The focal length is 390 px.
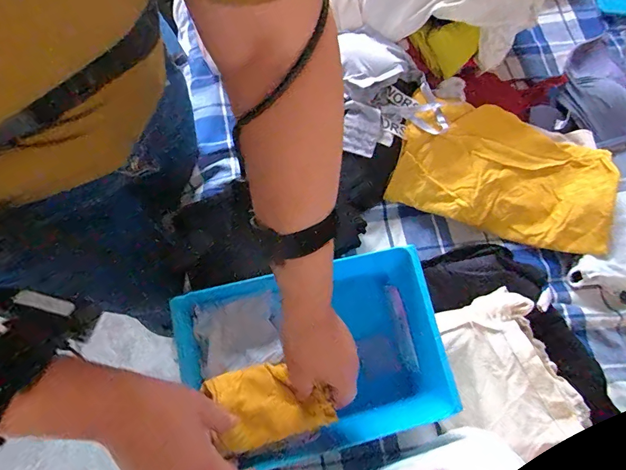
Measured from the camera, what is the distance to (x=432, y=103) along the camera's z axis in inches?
23.10

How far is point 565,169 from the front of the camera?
1.917 ft

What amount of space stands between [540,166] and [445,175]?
0.156 meters

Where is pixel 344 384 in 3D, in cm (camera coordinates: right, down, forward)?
(3.2, 14.6, 38.0)

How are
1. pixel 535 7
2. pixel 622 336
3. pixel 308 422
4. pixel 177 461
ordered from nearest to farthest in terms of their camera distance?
pixel 177 461, pixel 308 422, pixel 622 336, pixel 535 7

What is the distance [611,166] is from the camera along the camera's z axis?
56.1 cm

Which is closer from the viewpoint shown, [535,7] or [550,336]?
[550,336]

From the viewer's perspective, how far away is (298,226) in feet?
1.003

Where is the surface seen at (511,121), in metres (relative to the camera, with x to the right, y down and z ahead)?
(0.320, -0.182, 0.613)

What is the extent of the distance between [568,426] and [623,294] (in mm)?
265

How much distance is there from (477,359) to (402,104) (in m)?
0.376

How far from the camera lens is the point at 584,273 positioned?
1.811 feet

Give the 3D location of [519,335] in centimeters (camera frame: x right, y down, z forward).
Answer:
(25.4, 12.3, 46.5)

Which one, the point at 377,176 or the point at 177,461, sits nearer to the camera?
the point at 177,461

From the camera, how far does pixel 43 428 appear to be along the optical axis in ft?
0.955

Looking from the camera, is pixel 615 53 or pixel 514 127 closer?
pixel 514 127

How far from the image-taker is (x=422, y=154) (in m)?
0.584

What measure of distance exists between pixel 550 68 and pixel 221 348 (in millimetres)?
773

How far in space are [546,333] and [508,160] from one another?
26.7 centimetres

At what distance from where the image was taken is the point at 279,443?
410mm

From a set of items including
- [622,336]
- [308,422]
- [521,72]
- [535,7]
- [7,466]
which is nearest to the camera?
[308,422]

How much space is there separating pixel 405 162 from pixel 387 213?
8.4cm

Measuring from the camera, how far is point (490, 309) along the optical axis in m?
0.481
